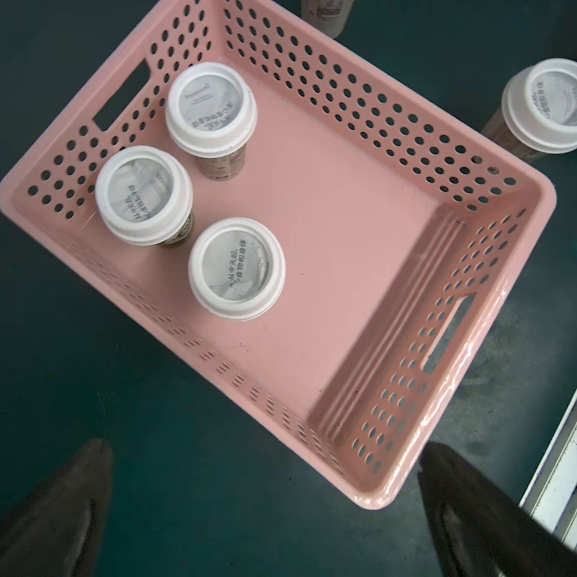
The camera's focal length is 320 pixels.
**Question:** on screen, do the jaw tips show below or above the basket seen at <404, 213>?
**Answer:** below

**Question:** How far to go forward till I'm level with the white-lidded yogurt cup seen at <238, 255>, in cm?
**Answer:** 15.3 centimetres

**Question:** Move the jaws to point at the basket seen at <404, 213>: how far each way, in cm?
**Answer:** 13.2 centimetres right / 0.2 centimetres up

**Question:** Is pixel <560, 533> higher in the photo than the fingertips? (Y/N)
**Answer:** N

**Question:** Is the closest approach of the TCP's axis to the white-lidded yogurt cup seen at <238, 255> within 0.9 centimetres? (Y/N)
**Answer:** N

